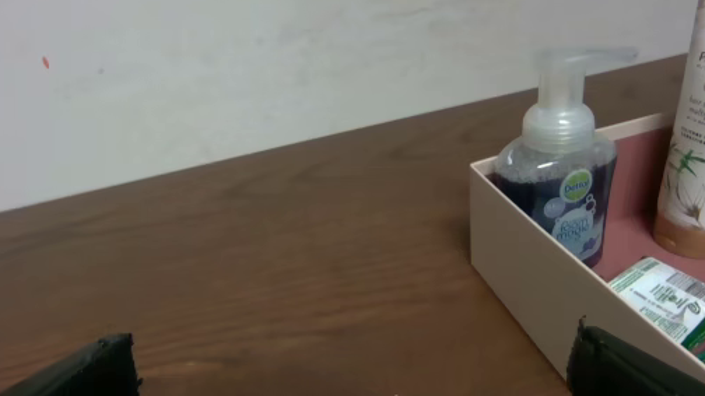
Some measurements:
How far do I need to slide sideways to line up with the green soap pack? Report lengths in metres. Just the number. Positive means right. 0.200
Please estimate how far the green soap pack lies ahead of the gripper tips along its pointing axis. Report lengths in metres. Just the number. 0.135
